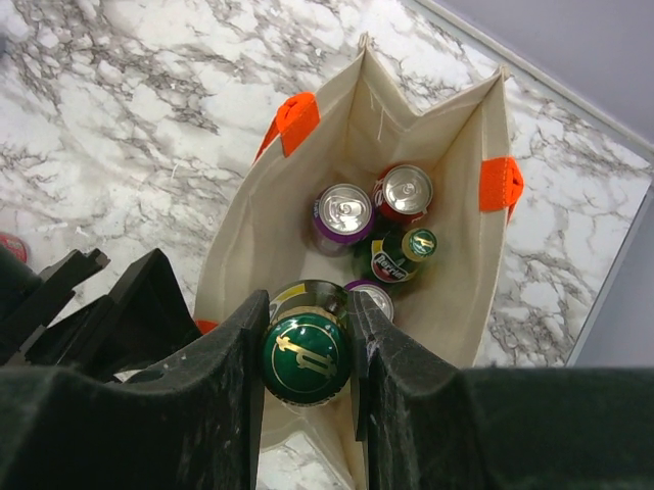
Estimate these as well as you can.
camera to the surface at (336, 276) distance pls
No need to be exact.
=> about 51 cm
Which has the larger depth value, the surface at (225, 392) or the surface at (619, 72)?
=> the surface at (619, 72)
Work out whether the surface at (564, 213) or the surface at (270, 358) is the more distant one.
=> the surface at (564, 213)
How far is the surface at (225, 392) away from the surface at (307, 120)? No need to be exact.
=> about 24 cm
